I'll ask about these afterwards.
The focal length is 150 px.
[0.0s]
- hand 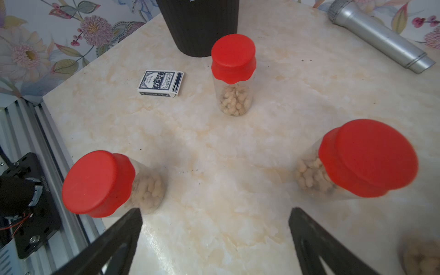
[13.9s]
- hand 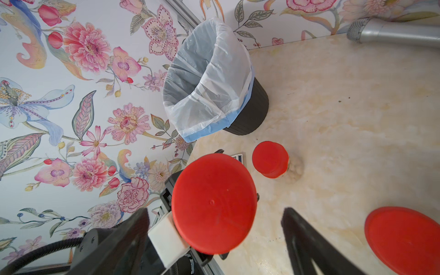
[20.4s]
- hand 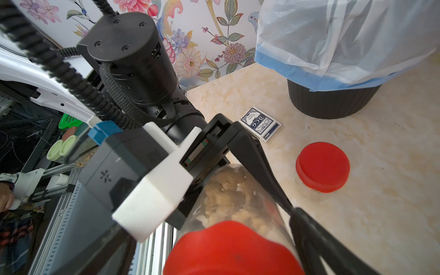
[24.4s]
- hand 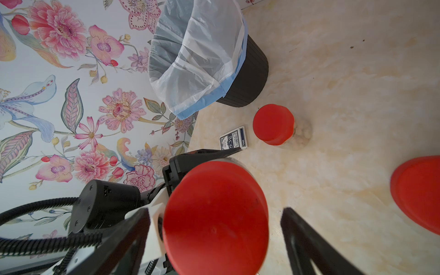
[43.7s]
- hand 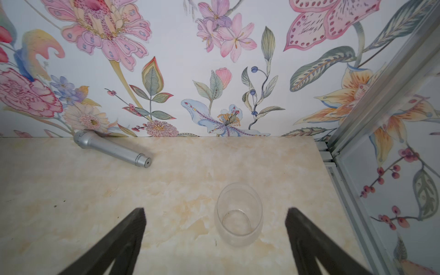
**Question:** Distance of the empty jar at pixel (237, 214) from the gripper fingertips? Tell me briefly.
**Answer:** About 9.6 inches straight-line.

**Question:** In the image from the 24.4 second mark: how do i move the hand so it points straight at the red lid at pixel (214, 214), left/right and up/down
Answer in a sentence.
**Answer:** Move 0.0 inches to the left and 0.3 inches up.

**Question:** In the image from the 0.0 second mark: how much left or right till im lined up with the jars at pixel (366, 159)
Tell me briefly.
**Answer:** About 5.4 inches to the right, I think.

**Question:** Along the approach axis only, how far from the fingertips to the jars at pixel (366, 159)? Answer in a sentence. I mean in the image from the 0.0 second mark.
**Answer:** That'd be 2.1 inches.

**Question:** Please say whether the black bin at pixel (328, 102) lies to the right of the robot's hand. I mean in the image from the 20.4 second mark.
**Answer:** yep

